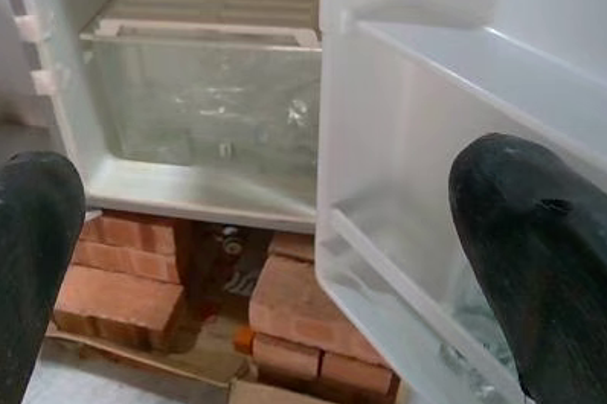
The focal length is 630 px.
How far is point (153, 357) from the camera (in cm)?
95.3
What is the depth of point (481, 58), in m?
0.454
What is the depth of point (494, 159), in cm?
9.4
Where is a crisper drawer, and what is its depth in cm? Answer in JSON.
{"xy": [192, 96], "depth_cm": 90.7}
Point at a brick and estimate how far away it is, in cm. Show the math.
Position in the image: (112, 305)
Endpoints: (112, 340), (126, 275)
Size in pixels = sqrt((126 - 112)^2 + (340 - 275)^2) = 66 px
Real size ≈ 10.5 cm
Depth = focal length * real size / size in pixels = 630 * 10.5 / 66 = 100.2 cm
